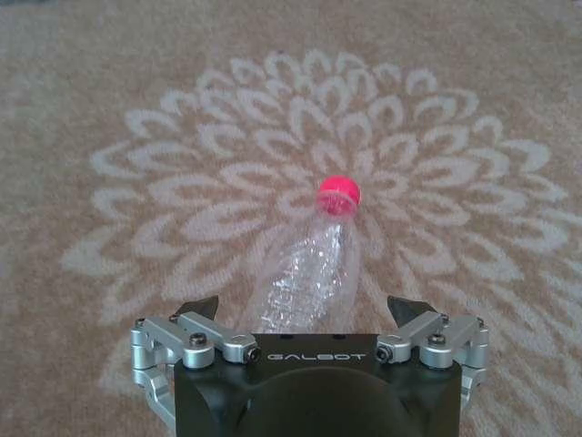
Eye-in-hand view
### What depth would a depth sensor at the camera report for the point at (195, 206)?
about 29.6 cm

### What depth would a depth sensor at the camera report for the point at (440, 197)?
about 32.2 cm

### What depth would a depth sensor at the camera report for the point at (423, 212)?
about 31.1 cm

### What depth would a depth sensor at the camera report for the point at (482, 282)?
about 27.8 cm

### What depth would a depth sensor at the camera report for the point at (456, 120)?
about 38.2 cm

### What depth would a depth sensor at the camera report for the point at (240, 35)?
about 43.9 cm

### How far away does the point at (377, 115) sit from the point where this was shot?
about 37.7 cm

### How far is the point at (423, 212) to the point at (440, 197)?
about 2.7 cm

